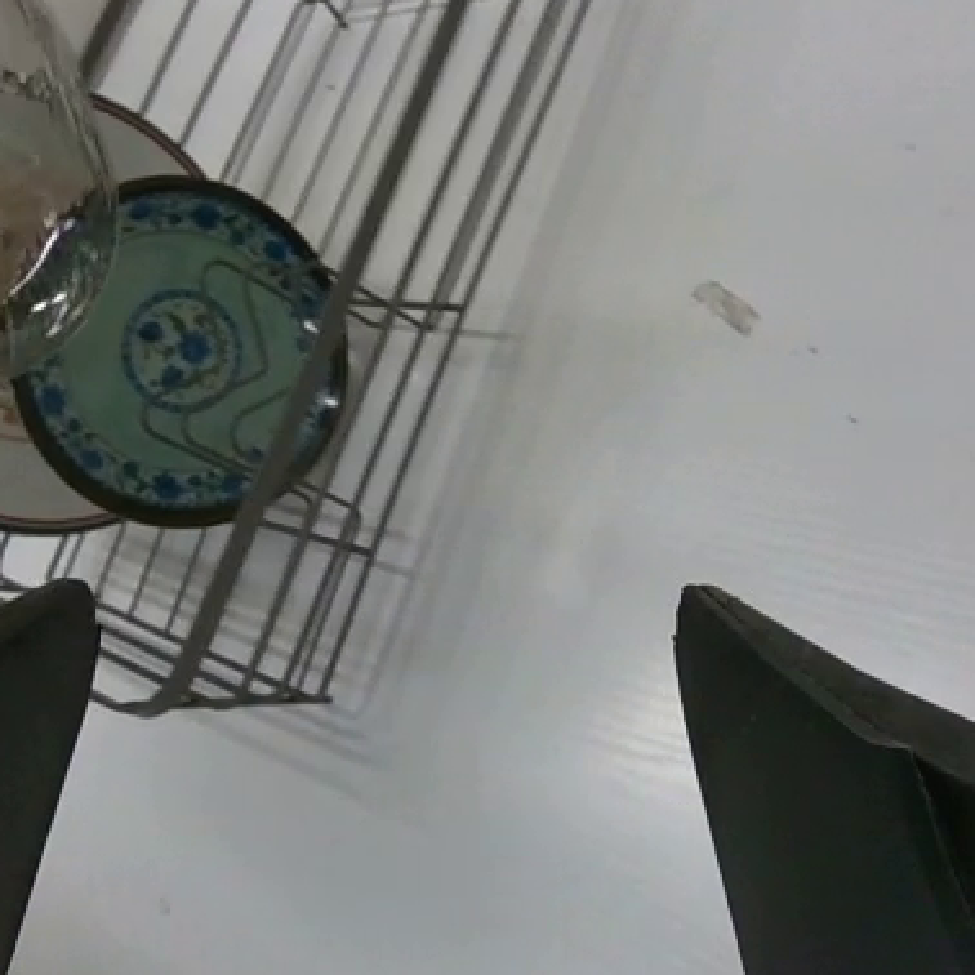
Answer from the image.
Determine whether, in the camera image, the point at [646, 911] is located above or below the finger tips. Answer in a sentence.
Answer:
In the camera image, the point at [646, 911] is below the finger tips.
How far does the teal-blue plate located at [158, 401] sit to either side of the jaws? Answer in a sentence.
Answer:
It comes to 4 inches left.
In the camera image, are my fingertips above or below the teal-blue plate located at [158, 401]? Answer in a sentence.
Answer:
In the camera image, the fingertips are below the teal-blue plate located at [158, 401].
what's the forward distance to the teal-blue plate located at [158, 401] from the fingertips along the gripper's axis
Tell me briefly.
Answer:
About 9 inches.
